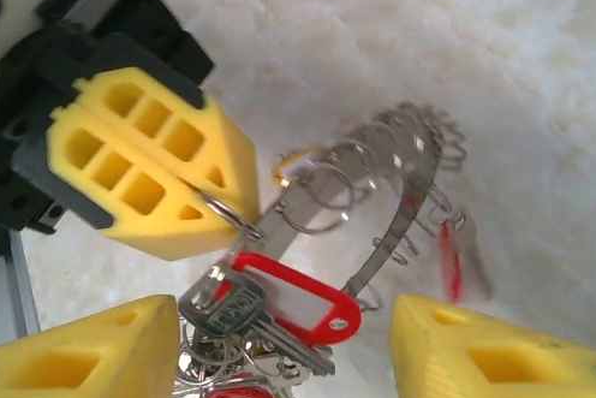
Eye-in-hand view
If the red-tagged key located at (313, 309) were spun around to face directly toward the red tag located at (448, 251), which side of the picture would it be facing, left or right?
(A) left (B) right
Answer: B
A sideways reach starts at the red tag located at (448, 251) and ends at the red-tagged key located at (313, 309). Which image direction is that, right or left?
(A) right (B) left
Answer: B
